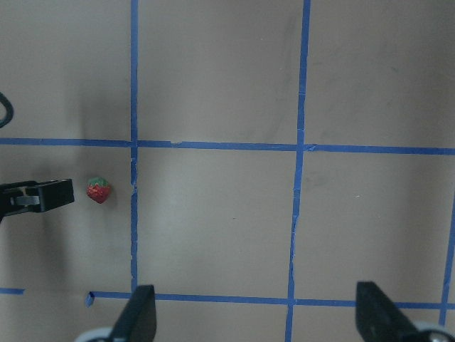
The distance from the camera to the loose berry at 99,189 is 46.5 cm.
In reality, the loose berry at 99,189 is 3.5 cm wide.
